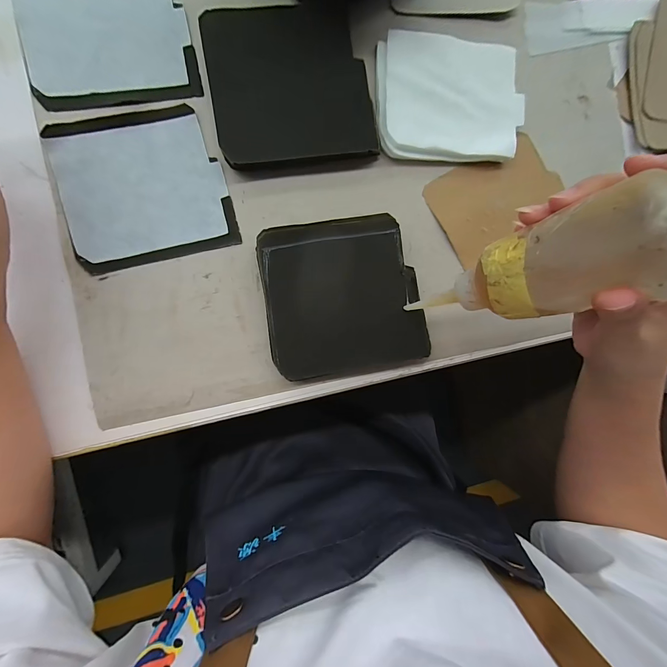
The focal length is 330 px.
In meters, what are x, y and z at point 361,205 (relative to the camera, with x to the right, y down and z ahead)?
(0.026, -0.121, 0.311)

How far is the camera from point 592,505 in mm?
293

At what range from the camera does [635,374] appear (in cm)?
21.8

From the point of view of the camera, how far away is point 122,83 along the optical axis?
0.933ft

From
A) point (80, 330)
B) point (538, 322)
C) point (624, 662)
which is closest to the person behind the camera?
point (624, 662)

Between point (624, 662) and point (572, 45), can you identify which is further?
point (572, 45)

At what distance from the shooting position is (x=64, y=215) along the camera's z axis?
278mm

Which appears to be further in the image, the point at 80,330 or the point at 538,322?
the point at 538,322

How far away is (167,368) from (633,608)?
376mm

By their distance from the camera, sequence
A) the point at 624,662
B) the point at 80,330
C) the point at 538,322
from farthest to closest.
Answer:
the point at 538,322
the point at 80,330
the point at 624,662

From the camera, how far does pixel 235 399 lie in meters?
0.29

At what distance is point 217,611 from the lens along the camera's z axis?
0.682 ft

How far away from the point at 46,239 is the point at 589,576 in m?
0.50

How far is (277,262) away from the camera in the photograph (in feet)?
0.93

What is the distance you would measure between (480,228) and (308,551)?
1.025 ft

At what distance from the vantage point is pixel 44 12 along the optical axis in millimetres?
278

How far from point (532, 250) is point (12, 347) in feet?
1.19

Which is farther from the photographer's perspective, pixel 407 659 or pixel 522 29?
pixel 522 29

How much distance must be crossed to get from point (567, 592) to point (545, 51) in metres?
0.47

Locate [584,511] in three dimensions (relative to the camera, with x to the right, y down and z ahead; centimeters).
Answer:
(23.0, 16.3, 30.1)

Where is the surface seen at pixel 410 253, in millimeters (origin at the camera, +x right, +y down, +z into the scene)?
(74, -77, 315)

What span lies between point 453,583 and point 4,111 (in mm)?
501

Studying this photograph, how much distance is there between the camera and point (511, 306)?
0.675 feet
